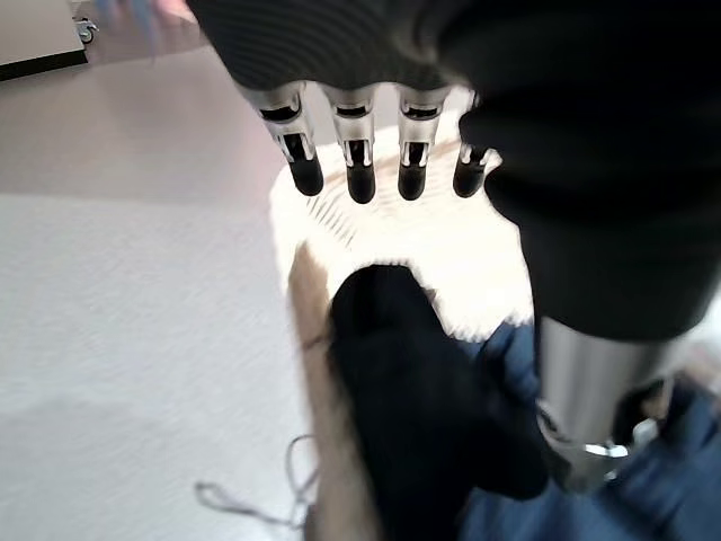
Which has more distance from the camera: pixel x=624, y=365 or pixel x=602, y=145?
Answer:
Pixel x=624, y=365.
